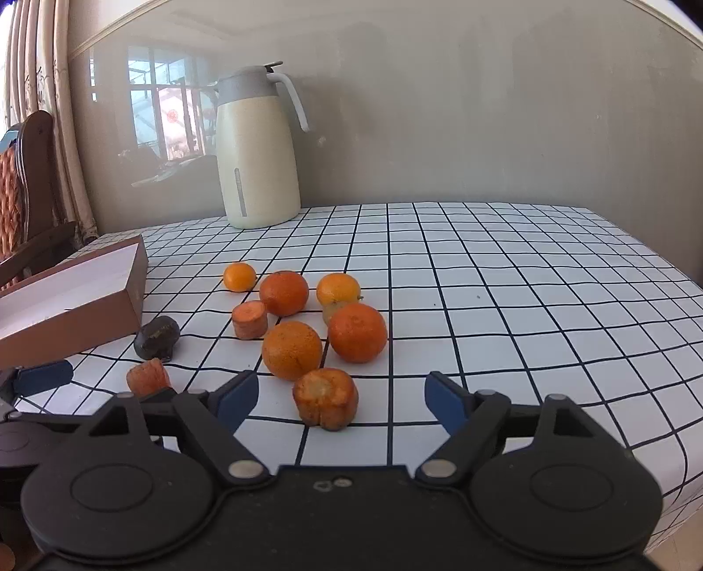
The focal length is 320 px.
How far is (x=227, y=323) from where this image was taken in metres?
0.280

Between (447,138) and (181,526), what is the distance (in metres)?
0.629

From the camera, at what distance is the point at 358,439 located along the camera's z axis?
0.548 ft

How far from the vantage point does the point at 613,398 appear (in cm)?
15.3

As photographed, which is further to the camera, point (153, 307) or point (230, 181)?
point (230, 181)

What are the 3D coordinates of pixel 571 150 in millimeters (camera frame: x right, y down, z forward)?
(455, -297, 489)

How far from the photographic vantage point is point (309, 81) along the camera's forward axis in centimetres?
50.5

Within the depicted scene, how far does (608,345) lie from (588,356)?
0.098 feet

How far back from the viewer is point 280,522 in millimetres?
43

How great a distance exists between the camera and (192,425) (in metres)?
0.070

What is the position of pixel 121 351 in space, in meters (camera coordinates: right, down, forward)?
(-0.206, 0.049, 0.251)

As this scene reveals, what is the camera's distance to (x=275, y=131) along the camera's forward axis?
459 mm

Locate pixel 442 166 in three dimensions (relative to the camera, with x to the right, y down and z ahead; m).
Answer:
(0.184, -0.245, 0.556)

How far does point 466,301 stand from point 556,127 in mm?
495

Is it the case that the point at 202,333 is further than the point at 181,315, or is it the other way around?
the point at 181,315

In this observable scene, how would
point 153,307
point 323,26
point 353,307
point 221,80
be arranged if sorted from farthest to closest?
1. point 323,26
2. point 221,80
3. point 153,307
4. point 353,307

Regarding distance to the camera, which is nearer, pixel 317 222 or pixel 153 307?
pixel 153 307

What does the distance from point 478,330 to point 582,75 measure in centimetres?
62.3

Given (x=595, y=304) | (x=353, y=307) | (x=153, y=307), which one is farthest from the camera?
(x=153, y=307)

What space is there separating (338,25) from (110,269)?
22.46 inches

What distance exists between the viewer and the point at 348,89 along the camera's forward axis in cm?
50.7

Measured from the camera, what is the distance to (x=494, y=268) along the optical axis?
32.6 cm

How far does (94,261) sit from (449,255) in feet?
1.639
